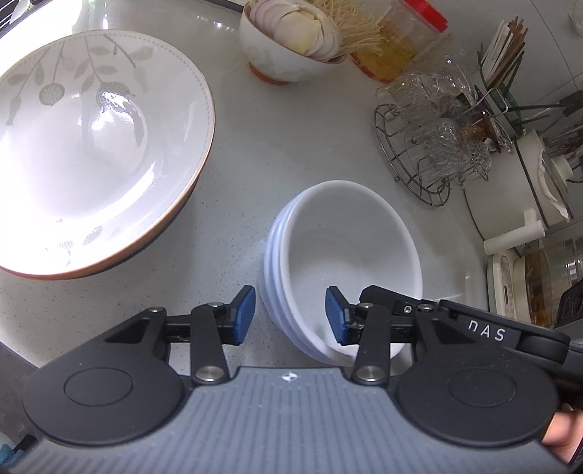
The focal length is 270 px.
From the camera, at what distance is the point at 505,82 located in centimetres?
32.9

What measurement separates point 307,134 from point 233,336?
8.52 inches

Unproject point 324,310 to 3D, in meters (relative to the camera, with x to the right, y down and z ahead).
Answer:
(0.024, 0.060, 0.197)

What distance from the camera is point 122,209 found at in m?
0.148

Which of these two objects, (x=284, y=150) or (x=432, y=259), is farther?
(x=432, y=259)

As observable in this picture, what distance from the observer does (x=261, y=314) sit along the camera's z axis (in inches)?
7.15

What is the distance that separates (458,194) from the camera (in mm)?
402

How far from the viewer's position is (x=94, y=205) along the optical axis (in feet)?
0.461

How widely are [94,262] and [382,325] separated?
0.118 m

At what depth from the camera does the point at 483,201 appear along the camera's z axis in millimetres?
380

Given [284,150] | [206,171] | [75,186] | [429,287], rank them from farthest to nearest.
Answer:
1. [429,287]
2. [284,150]
3. [206,171]
4. [75,186]

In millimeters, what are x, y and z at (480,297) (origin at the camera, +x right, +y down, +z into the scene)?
(299, 107, 350)

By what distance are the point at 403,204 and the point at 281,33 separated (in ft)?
0.747

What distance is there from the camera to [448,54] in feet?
1.103

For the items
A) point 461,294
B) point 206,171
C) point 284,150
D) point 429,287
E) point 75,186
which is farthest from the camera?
point 461,294

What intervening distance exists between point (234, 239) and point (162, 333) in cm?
11.3

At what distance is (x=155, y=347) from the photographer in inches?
2.77

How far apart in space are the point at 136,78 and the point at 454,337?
0.238 m

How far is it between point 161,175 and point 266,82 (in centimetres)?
16.8

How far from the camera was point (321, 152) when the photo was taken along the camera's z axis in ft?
0.864

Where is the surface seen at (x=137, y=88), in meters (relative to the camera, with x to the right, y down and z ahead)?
(-0.112, -0.102, 0.156)

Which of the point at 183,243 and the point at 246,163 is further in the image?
the point at 246,163

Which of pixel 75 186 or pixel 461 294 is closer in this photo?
pixel 75 186
